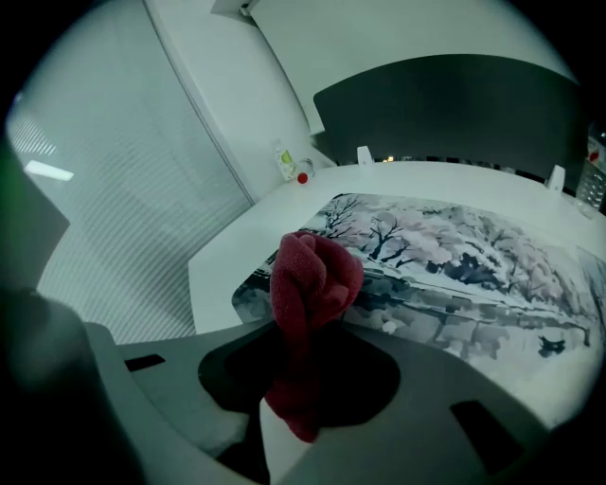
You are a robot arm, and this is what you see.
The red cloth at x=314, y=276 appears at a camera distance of 8 centimeters.
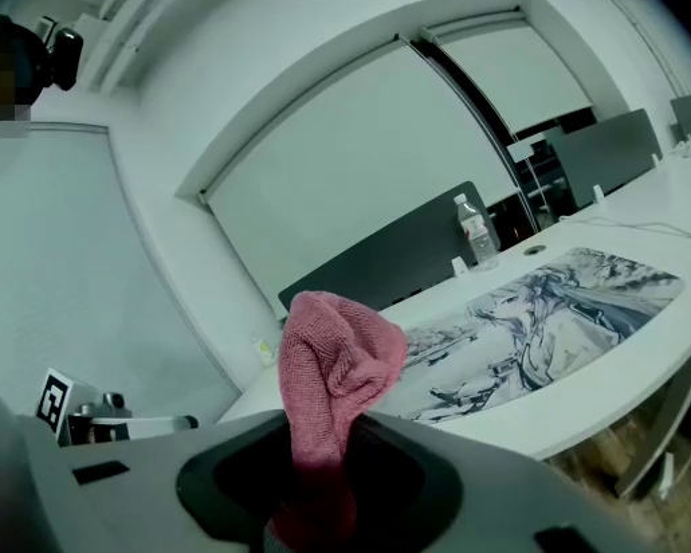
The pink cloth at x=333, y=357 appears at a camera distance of 9 centimeters.
